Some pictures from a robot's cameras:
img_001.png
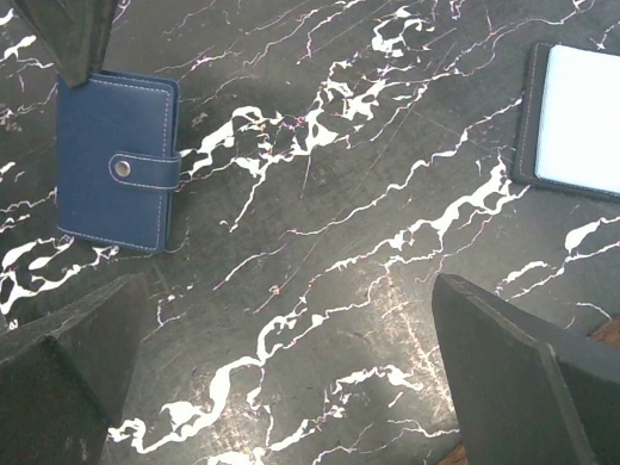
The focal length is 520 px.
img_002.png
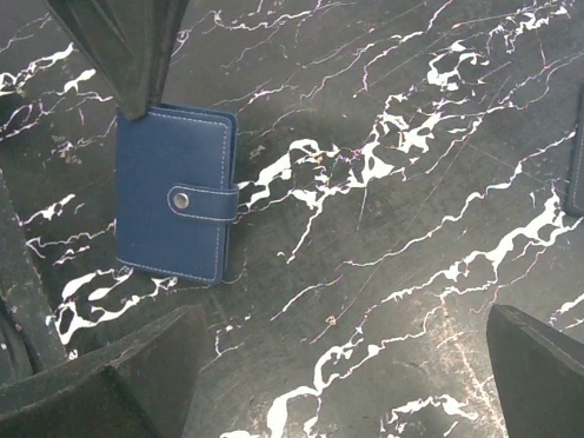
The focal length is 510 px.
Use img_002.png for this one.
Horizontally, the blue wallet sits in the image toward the left.
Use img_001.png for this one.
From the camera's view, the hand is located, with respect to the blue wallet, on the right.
